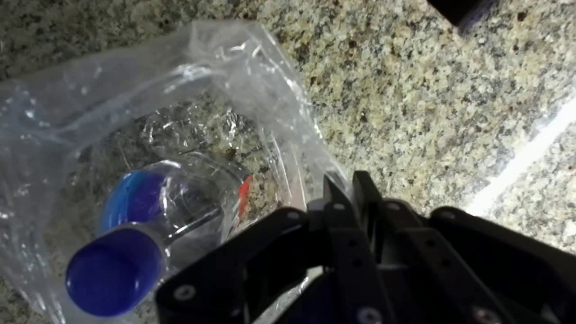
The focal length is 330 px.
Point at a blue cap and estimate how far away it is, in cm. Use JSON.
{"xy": [114, 267], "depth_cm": 12.3}
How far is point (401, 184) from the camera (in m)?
0.298
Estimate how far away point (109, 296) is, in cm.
12.3
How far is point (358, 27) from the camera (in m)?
0.282
